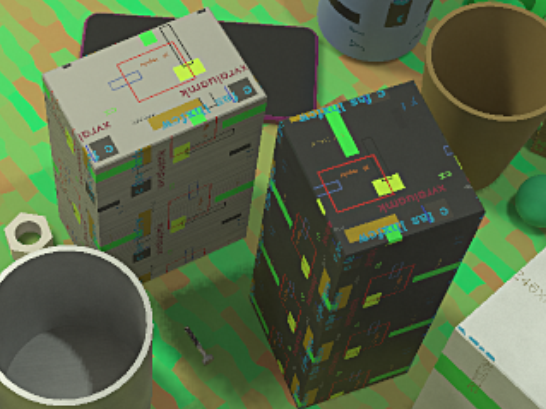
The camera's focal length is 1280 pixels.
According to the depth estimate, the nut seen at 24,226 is 76.4 cm from the camera.
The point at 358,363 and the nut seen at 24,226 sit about 21.8 cm from each other.
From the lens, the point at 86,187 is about 65.7 cm away.
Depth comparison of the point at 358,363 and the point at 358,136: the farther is the point at 358,363.
